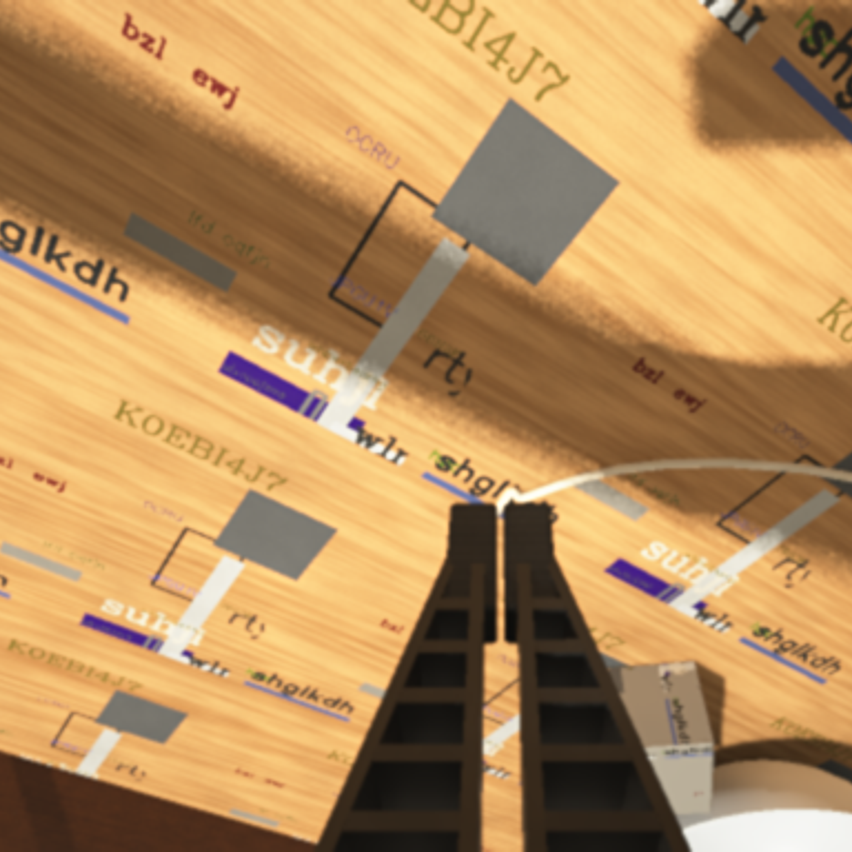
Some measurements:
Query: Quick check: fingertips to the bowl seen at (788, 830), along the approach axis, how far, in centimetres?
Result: 9.2 cm
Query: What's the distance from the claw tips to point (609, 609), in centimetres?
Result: 18.2 cm
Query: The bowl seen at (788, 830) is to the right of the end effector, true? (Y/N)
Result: Y
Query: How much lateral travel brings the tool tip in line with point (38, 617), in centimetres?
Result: left 19.5 cm
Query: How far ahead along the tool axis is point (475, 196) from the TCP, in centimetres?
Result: 9.7 cm
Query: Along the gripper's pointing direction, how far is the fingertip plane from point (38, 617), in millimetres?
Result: 102 mm
